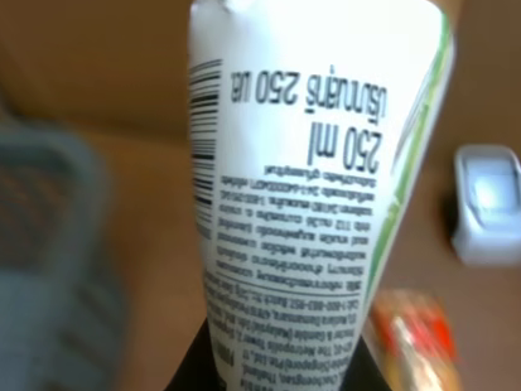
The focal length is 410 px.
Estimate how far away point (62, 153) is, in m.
0.327
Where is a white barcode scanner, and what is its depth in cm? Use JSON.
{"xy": [496, 239], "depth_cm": 52.8}
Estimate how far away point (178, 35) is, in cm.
54.4
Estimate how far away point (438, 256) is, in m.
0.576
